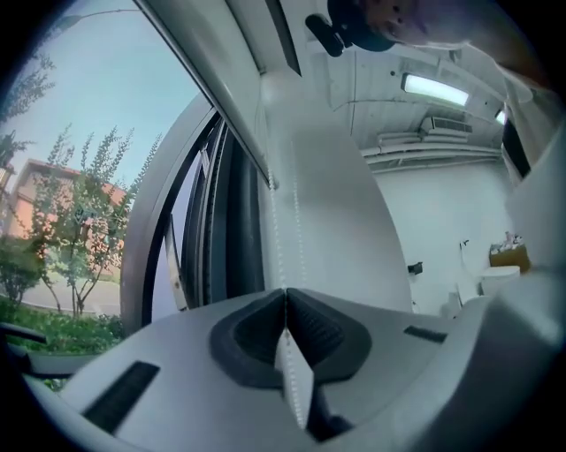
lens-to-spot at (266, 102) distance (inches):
15.6
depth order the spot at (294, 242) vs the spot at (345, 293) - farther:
spot at (294, 242)
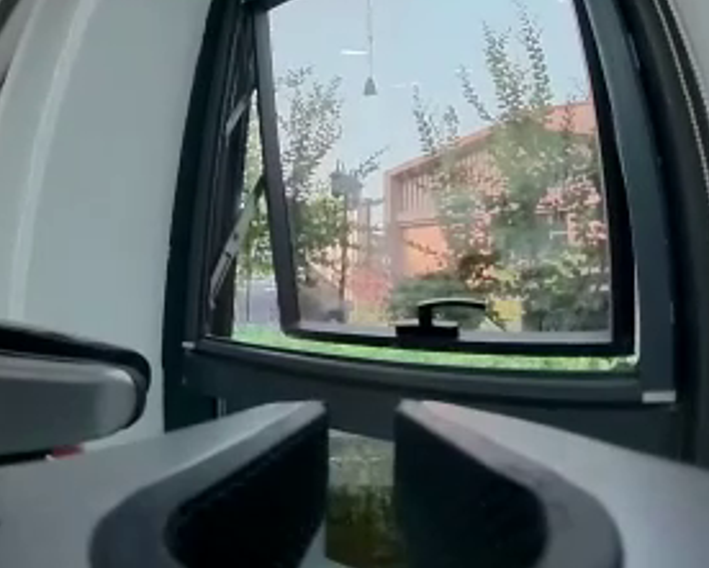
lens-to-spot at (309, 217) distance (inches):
31.3
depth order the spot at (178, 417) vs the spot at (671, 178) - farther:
spot at (178, 417)
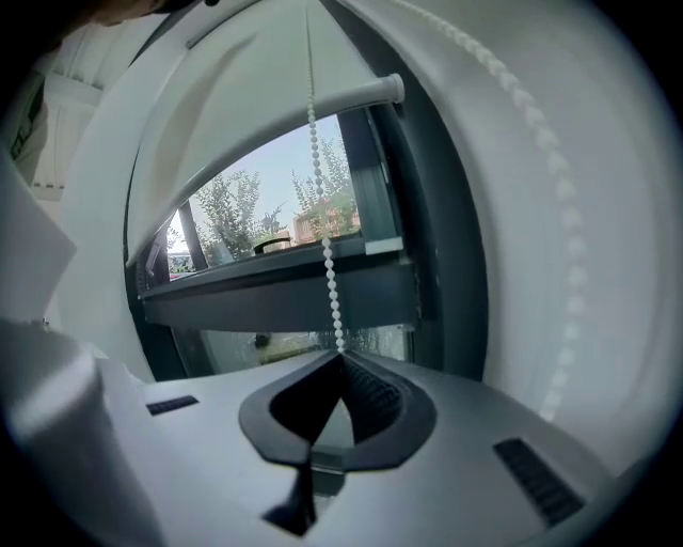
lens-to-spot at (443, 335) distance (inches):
3.7
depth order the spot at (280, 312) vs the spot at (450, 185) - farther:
spot at (280, 312)
